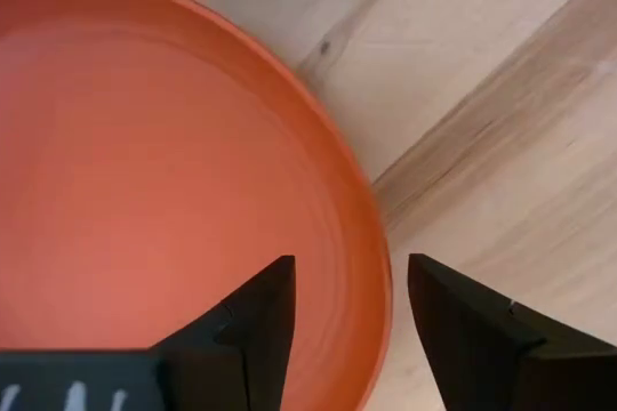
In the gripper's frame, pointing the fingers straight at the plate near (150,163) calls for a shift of 3.0 inches to the left and 0.9 inches up.
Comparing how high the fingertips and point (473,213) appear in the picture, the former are lower.
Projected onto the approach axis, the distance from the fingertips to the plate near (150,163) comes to 1.8 inches.
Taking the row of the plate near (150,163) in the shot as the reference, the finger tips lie below it.
